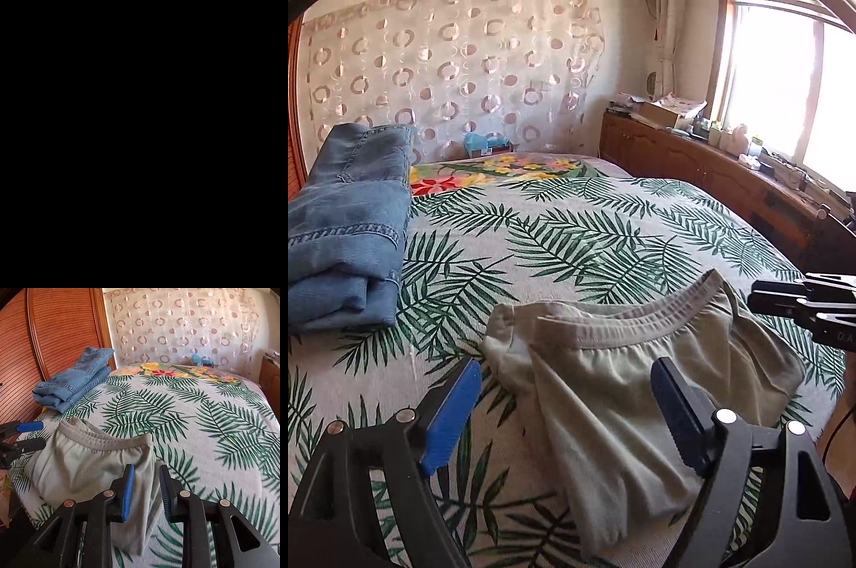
depth at the point at (129, 426) (meters): 0.24
the point at (63, 476) z-depth (meters): 0.15
the point at (55, 354) camera distance (meters): 0.70
the point at (88, 462) camera depth (meters): 0.17
